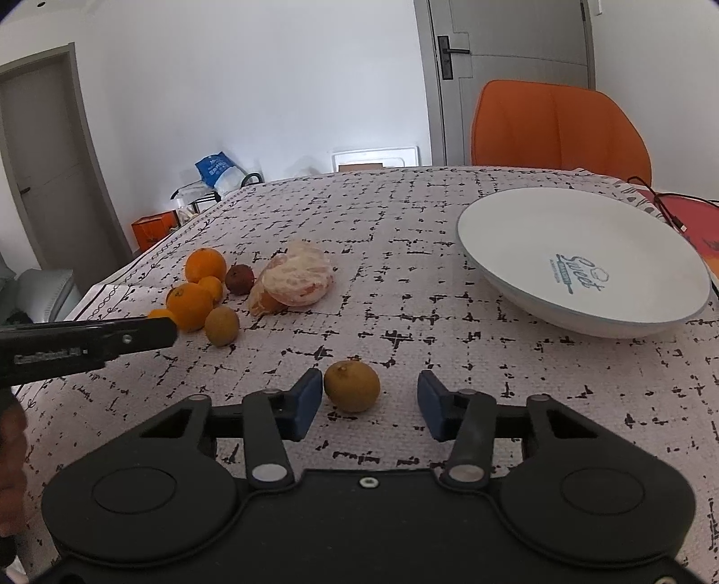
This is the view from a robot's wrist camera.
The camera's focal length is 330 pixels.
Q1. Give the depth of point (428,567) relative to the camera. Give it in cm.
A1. 3.5 centimetres.

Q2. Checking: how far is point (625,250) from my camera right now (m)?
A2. The depth is 0.229 metres.

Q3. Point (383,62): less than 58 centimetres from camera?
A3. no

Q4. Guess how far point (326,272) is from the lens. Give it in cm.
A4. 25.2 centimetres.

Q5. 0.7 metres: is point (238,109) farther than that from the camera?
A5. yes

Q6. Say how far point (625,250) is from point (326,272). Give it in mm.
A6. It's about 259 millimetres.

